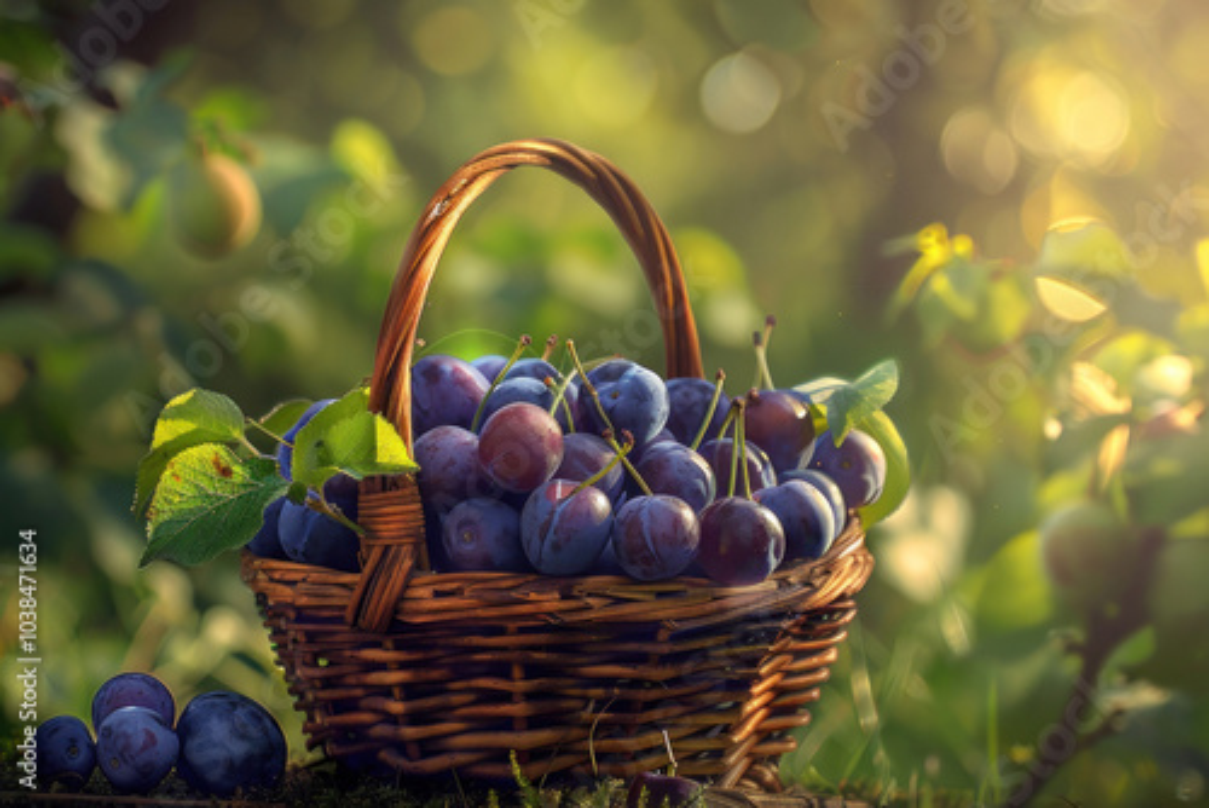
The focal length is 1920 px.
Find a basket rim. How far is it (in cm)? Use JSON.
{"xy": [586, 593], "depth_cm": 80.1}
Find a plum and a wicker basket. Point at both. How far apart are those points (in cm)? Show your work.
Plum: at (228, 743), depth ≈ 83.9 cm
Wicker basket: at (533, 625), depth ≈ 80.4 cm
Gap in the image plane ≈ 14.6 cm
Depth gap = 83.9 - 80.4 = 3.5 cm
Distance = √(gap in the image plane² + depth gap²) = √(14.6² + 3.5²) = 15.0 cm
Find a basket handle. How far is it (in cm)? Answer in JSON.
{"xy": [405, 318], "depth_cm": 81.9}
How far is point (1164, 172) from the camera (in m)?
1.036
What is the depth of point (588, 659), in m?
0.811
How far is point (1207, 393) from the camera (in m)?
0.913
